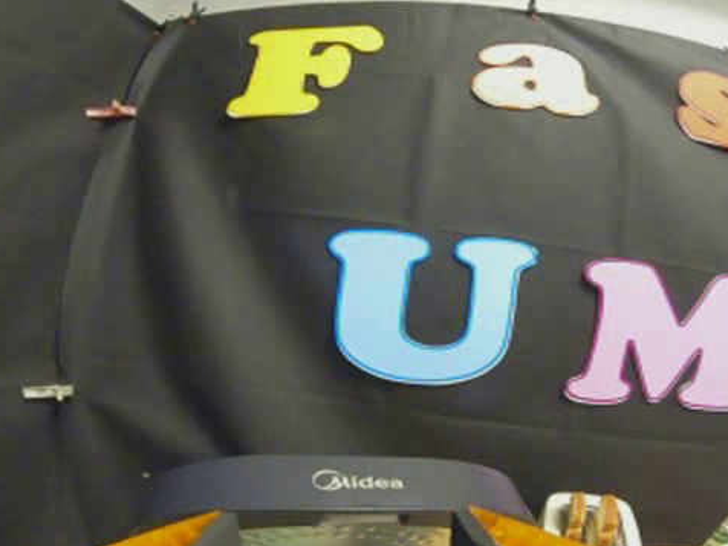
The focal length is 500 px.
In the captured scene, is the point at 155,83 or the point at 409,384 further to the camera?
the point at 155,83

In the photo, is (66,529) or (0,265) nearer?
(0,265)

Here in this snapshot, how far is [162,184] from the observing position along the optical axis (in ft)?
2.872

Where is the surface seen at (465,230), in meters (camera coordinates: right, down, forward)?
(0.166, -0.081, 0.783)

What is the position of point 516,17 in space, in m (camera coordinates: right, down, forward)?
(0.296, -0.576, 0.802)

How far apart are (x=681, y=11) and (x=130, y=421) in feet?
5.206

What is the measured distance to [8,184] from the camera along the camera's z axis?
71.0 cm

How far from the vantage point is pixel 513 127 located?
2.567 ft

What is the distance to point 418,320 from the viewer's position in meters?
0.786

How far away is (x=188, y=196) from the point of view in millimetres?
866

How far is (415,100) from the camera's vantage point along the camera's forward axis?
0.818 m

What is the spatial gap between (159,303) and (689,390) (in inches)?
38.70

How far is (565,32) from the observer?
78.2cm

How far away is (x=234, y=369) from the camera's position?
2.691 feet

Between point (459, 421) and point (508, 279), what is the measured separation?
0.911ft

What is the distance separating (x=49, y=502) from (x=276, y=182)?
91.3 centimetres

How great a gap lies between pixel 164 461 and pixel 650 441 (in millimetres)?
917

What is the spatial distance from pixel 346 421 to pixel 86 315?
1.866 ft

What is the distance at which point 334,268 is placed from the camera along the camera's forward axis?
0.817 meters

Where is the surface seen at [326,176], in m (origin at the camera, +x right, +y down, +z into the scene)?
(-0.064, -0.192, 0.833)

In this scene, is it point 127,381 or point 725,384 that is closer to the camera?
point 725,384
